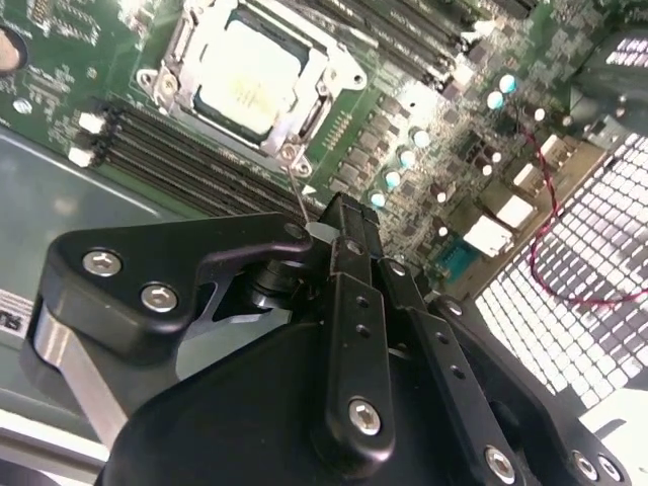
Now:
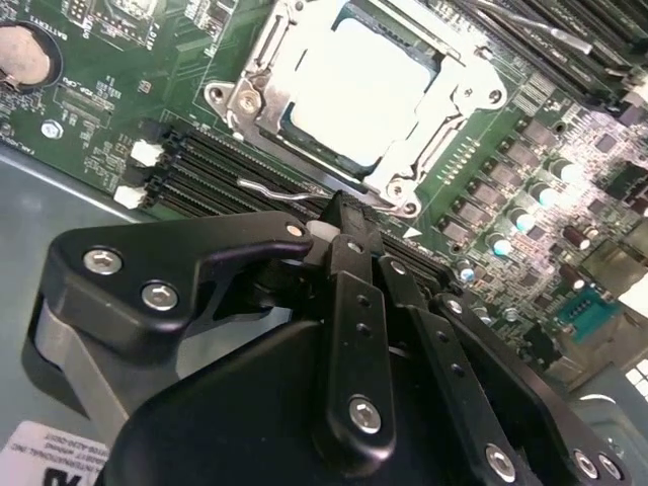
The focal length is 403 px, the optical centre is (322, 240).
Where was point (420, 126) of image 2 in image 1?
[299, 102]
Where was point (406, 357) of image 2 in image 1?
on the gripper
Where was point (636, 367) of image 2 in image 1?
[481, 294]
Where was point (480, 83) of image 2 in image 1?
[344, 69]
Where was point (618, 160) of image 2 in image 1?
[463, 130]
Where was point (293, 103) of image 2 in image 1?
[201, 85]
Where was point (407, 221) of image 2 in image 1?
[303, 180]
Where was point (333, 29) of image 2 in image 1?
[225, 29]
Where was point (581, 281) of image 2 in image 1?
[444, 229]
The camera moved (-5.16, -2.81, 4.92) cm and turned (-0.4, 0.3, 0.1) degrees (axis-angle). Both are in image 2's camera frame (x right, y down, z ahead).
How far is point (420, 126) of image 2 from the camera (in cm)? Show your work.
Match in image 1: (299, 102)
Lens distortion: small
With the camera's turn undone = (299, 102) rotated by (0.4, -0.3, -0.1) degrees = (297, 99)
Parallax in x = 297 - 420 = -123 px
Pixels from centre = 297 - 322 = -25 px
Depth = (focal length * move right - pixels from centre * move ahead) / parallax = (403 * (-5.16) - (-25) * 4.92) / (-123) = (-2079.48 - (-123)) / (-123) = -1956.48 / (-123) = 15.9 cm
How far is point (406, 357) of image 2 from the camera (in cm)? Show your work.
Match in image 1: it moves with the camera, so can't triangulate
Depth by eye ~ 9.5 cm
